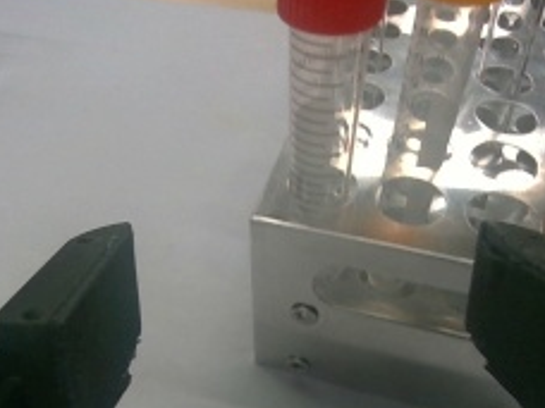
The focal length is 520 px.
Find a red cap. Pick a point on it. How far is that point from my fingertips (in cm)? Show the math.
Where the fingertips would meet: at (308, 292), depth ≈ 11.2 cm
Red cap: at (328, 5), depth ≈ 10.4 cm
Ahead = object depth - fingertip depth = 10.4 - 11.2 = -0.8 cm
Right of the fingertips ≈ 0.3 cm
Down from the fingertips ≈ -5.8 cm
Distance = √(ahead² + right² + down²) = √((-0.8)² + 0.3² + (-5.8)²) = 5.9 cm
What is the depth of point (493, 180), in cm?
14.2
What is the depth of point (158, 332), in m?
0.20
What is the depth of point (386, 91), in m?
0.17
